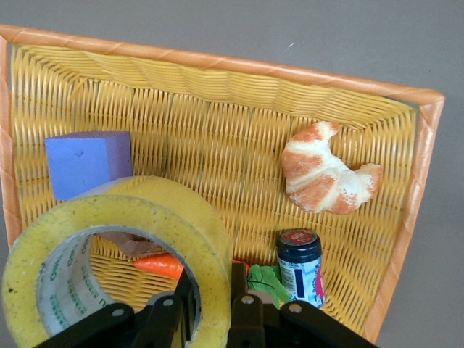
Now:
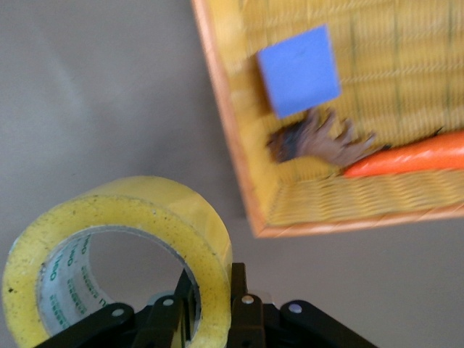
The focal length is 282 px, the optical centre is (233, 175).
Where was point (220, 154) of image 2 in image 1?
hidden
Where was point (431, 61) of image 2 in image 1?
[228, 191]
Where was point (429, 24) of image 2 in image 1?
[229, 161]
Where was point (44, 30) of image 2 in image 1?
out of view
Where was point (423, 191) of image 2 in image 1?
hidden
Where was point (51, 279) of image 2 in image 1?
moved
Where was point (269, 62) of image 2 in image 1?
[51, 151]
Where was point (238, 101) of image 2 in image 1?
[29, 172]
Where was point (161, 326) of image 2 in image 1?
on the gripper
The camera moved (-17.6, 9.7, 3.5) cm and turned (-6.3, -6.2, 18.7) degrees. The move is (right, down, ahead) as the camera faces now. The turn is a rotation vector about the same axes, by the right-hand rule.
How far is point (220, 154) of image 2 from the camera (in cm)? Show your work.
Same point in image 1: hidden, so can't triangulate
Estimated depth ≈ 34.6 cm
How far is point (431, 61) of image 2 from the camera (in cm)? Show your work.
Same point in image 1: (228, 191)
Lens distortion: small
Corrected for the turn = (228, 191) rotated by (6.3, 6.2, -18.7) degrees = (258, 156)
Disparity in x = 258 - 431 = -173 px
Pixels from centre = 258 - 233 = 25 px
Depth = (focal length · move right - pixels from centre · move ahead) / disparity = (282 · (-17.6) - 25 · 3.5) / (-173) = (-4963.2 - 87.5) / (-173) = -5050.7 / (-173) = 29.2 cm
